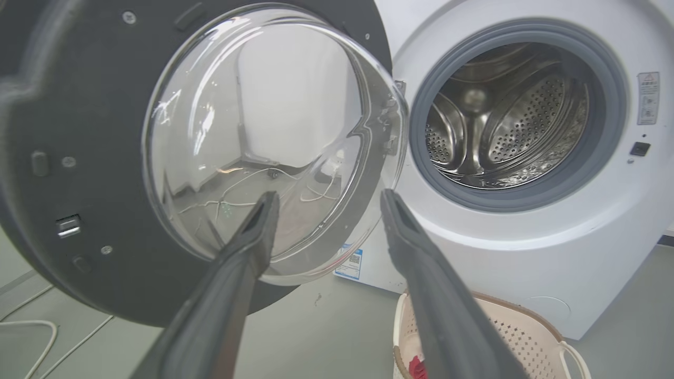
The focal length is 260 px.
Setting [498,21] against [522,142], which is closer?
[498,21]

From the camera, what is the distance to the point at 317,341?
23.28 inches

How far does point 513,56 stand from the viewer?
68.8 centimetres

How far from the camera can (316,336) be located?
1.985 feet

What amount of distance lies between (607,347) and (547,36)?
738mm

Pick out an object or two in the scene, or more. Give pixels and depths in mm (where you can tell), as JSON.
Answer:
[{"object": "washing machine door", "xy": [95, 132]}, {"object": "white washing machine", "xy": [526, 252], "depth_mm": 521}]

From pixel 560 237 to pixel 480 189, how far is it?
0.171 metres

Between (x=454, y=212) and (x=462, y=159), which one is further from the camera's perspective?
(x=462, y=159)

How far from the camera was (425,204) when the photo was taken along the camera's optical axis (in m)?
0.570

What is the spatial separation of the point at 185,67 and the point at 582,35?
535 millimetres

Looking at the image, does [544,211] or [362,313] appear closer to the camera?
[544,211]

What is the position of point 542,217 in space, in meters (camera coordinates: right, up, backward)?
(0.408, -0.069, -0.500)

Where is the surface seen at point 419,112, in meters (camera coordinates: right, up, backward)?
(0.160, 0.134, -0.495)

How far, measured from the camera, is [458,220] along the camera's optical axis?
559 mm

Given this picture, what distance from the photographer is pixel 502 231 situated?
1.760 feet

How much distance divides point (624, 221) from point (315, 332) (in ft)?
2.159

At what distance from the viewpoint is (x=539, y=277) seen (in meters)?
0.534

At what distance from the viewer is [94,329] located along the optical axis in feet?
1.943
